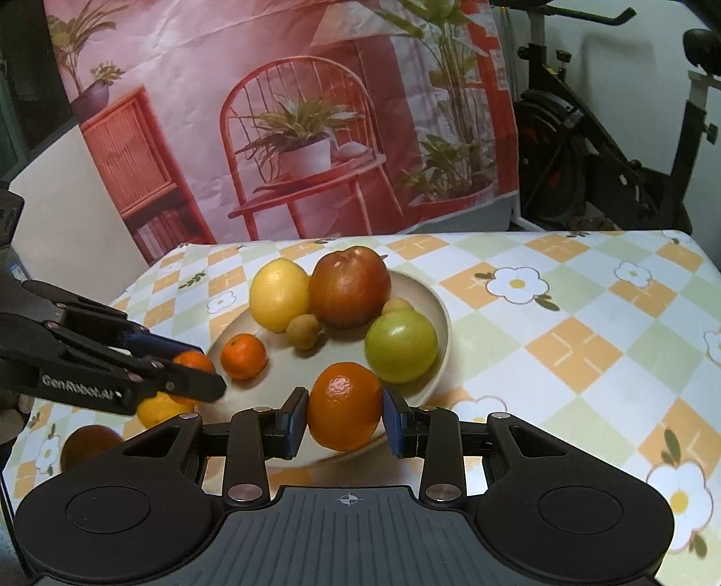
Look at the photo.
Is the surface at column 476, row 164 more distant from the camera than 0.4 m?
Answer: Yes
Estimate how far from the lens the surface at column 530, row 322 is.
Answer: About 0.230 m
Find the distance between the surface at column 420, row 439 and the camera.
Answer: About 0.096 m
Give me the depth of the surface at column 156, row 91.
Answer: About 0.593 m
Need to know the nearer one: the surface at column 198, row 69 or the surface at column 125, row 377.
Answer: The surface at column 125, row 377
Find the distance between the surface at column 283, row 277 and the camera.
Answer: About 0.274 m
